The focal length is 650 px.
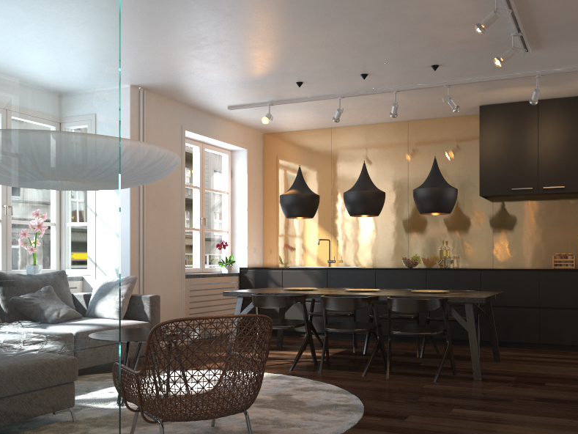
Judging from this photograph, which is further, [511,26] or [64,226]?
[511,26]

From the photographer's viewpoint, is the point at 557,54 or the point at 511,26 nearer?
the point at 511,26

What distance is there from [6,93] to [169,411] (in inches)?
62.0

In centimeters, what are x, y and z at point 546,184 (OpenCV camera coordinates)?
(288, -37, 719)

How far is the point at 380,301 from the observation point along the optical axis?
304 inches

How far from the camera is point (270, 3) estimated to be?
467 cm

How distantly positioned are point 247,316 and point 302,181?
11.5 ft

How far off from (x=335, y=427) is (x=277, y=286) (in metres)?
4.69

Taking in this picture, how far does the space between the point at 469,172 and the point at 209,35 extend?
4.05m

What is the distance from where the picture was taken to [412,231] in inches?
327

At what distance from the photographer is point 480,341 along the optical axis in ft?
23.6

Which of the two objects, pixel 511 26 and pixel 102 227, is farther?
pixel 511 26

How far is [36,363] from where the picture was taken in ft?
8.22

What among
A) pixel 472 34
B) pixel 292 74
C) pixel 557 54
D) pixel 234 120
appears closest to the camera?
pixel 472 34

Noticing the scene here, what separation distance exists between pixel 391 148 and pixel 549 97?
209 centimetres

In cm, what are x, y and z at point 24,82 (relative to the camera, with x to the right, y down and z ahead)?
(-103, -52, 260)

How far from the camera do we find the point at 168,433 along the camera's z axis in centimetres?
359

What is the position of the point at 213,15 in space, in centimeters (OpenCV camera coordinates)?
(-55, -148, 491)

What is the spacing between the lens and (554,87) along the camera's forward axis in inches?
267

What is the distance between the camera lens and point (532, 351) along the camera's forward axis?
679 centimetres

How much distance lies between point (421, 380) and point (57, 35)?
3872 millimetres

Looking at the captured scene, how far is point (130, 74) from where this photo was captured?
647 cm

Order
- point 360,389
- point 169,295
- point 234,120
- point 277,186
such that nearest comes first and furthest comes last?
point 360,389 < point 169,295 < point 234,120 < point 277,186
